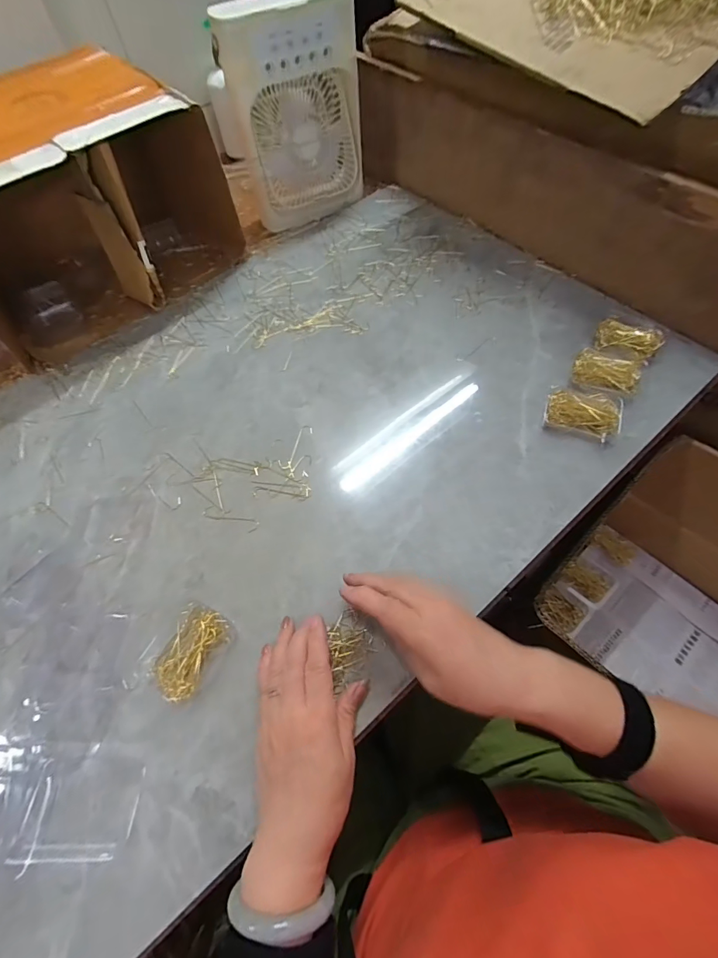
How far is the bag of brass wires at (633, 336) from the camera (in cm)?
50.8
